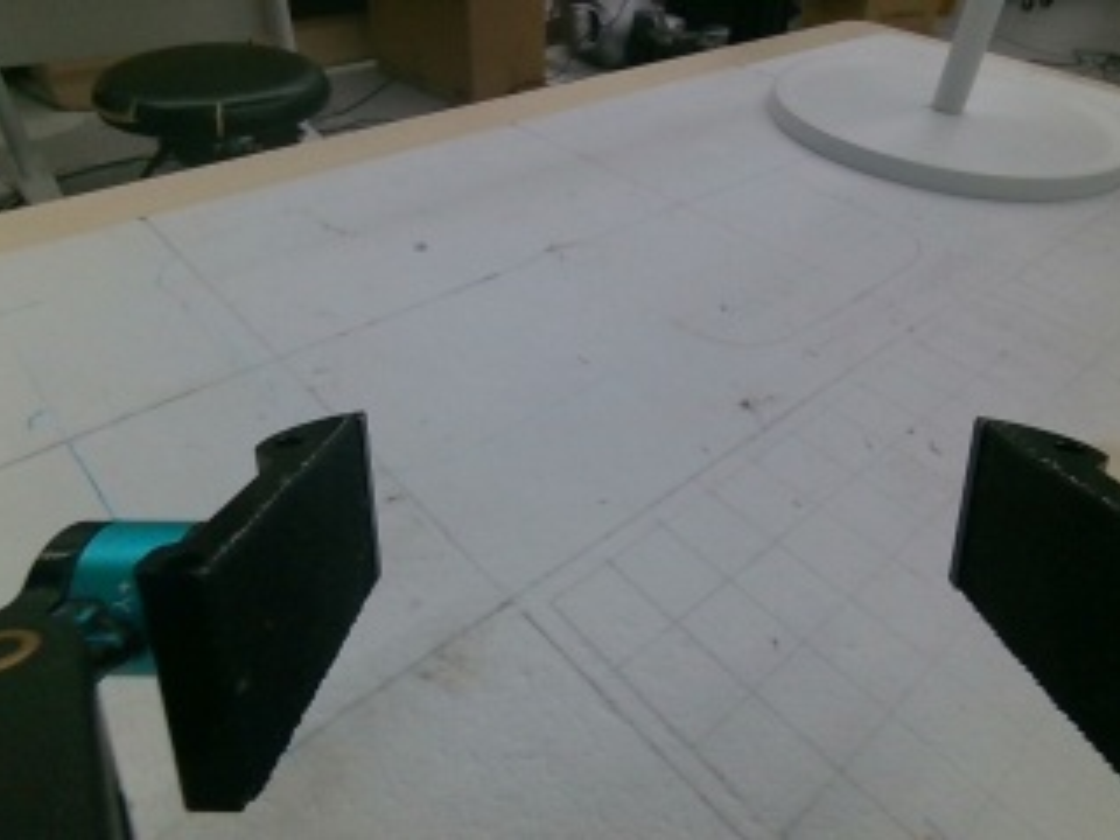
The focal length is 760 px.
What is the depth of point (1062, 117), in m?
0.455
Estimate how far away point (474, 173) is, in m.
0.372
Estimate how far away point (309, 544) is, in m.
0.084
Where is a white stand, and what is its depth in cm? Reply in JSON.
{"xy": [1016, 148], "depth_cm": 40.9}
